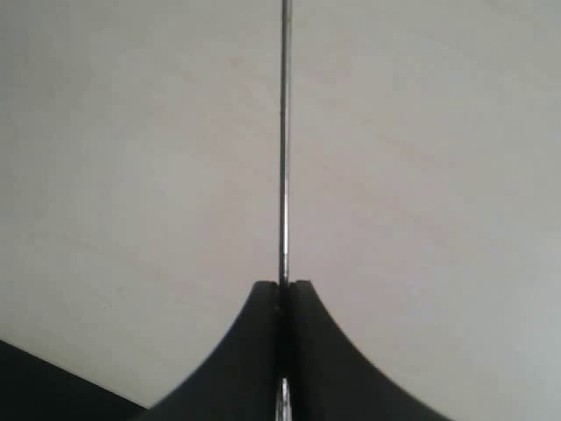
How far away does point x=524, y=376 sit from the point where this was shot? Give it in centimeters. -> 24.4
Distance between point x=436, y=250 and point x=437, y=403 please
Give it in centimeters. -> 8.8
Point x=259, y=365 and point x=188, y=170: which one is nearer to the camera? -> point x=259, y=365
Could you estimate how far point x=278, y=122 is from the camera? Give it in centimeters. -> 23.9
From this vantage point, how far off is point x=309, y=63? Give it in centimeters. -> 23.5
In this photo, does point x=437, y=403 lie less than 50 centimeters from the point the shot was taken from? -> yes
Depth of point x=436, y=250 from the viewer? Give it in centimeters. -> 24.0
